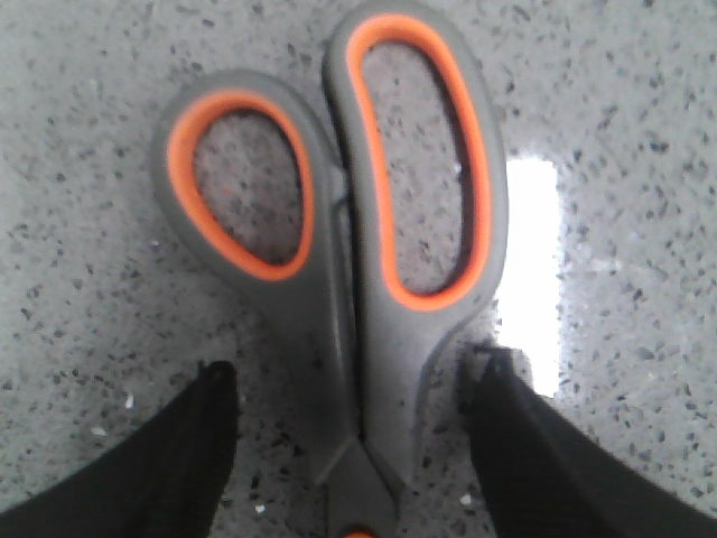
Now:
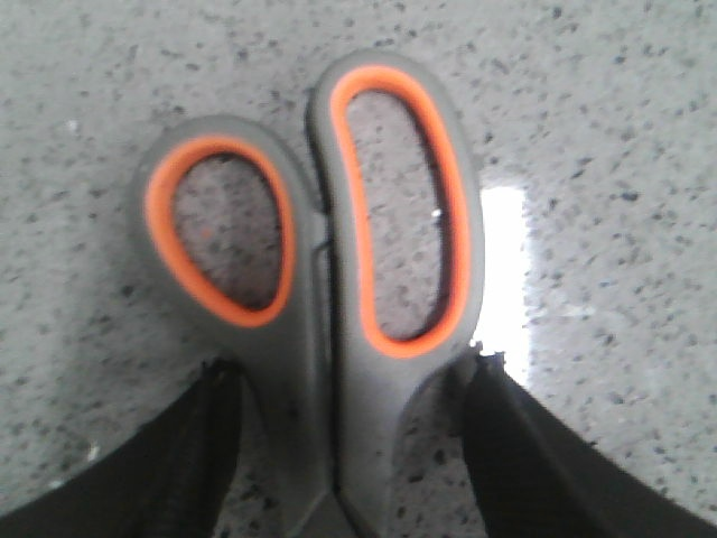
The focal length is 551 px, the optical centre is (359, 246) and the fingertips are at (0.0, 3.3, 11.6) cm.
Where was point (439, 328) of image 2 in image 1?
[462, 283]
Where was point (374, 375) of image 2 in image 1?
[397, 327]
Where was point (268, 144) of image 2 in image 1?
[285, 98]
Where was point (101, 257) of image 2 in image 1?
[128, 214]
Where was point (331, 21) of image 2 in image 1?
out of view
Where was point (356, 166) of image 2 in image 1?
[374, 119]
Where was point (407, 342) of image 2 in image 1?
[429, 296]
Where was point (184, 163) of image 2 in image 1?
[203, 119]
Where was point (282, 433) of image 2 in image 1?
[308, 382]
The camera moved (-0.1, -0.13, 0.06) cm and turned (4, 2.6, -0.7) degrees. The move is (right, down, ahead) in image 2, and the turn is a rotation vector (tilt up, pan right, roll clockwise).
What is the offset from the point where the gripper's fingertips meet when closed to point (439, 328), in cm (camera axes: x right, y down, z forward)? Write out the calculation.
Match in image 1: (462, 283)
Lens distortion: small
Without the rotation = (462, 283) rotated by (-4, -2.6, 0.7) degrees = (436, 323)
Shift in y = 323 - 328 = -5 px, too small to triangulate
Depth ~ 12.0 cm
Right of the camera = (x - centre x) * depth / focal length = (439 - 359) * 12.0 / 551 = 1.7 cm
Down from the camera = (y - centre y) * depth / focal length = (328 - 246) * 12.0 / 551 = 1.8 cm
From the fingertips = (right, down, depth) - fingertips = (1.7, 1.8, 12.0) - (0.0, 3.3, 11.6) = (1.7, -1.5, 0.4) cm
Between the fingers? maybe
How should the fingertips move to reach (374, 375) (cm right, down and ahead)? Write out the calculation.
Match in image 1: (397, 327)
Lens distortion: small
Without the rotation = (397, 327) rotated by (-4, -2.6, 0.7) degrees = (371, 367)
Shift in y = 367 - 375 = -8 px, too small to triangulate
Depth ~ 11.7 cm
Right of the camera = (x - centre x) * depth / focal length = (374 - 359) * 11.7 / 551 = 0.3 cm
Down from the camera = (y - centre y) * depth / focal length = (375 - 246) * 11.7 / 551 = 2.7 cm
From the fingertips = (right, down, depth) - fingertips = (0.3, 2.7, 11.7) - (0.0, 3.3, 11.6) = (0.3, -0.6, 0.1) cm
Between the fingers? yes
